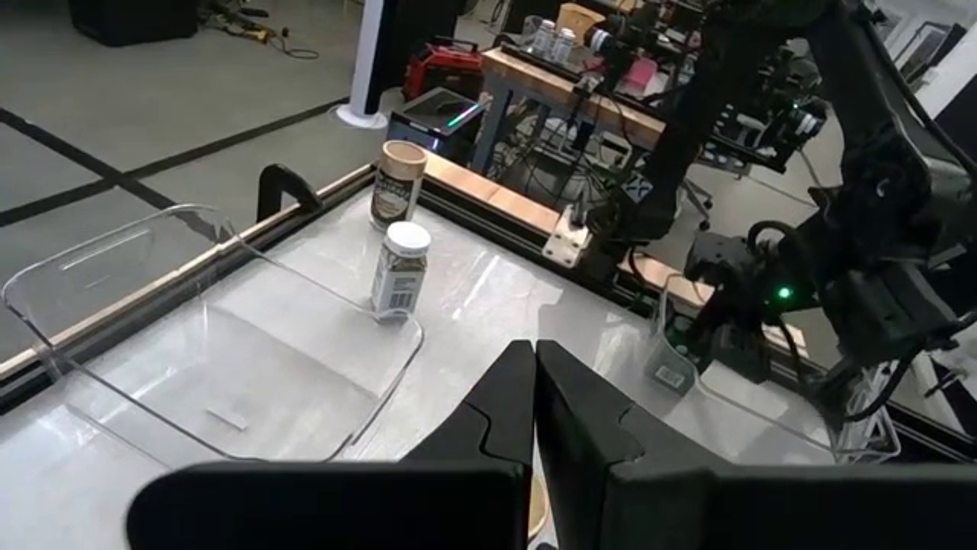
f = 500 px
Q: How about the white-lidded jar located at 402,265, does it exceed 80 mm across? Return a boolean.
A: False
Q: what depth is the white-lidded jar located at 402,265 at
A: 505 mm
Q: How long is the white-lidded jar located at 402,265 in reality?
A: 98 mm
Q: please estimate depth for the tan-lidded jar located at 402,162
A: 623 mm
